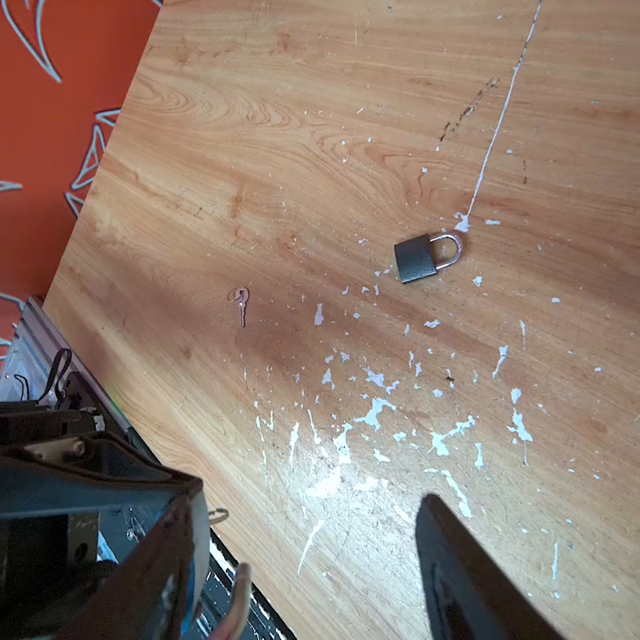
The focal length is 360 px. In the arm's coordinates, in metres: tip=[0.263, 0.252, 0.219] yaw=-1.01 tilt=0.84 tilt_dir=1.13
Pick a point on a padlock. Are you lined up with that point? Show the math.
Padlock: at (416, 265)
Spot straight below the gripper: (445, 434)
Gap right in the picture ≈ -0.010 m
Gap up in the picture ≈ 0.121 m
Picture right, in the arm's axes = (cos(yaw), sin(yaw)) = (cos(-1.01), sin(-1.01)) = (0.532, -0.847)
Picture up, in the arm's axes = (-sin(yaw), cos(yaw)) = (0.847, 0.532)
Move = gap right · picture right + gap up · picture up = -0.010 · (0.532, -0.847) + 0.121 · (0.847, 0.532) = (0.097, 0.073) m
Target = tip + move = (0.263, 0.252) + (0.097, 0.073) = (0.360, 0.325) m
Length of the move = √(0.097² + 0.073²) = 0.121 m
Lined up (within 0.02 m)? 0.121 ≥ 0.02, so no
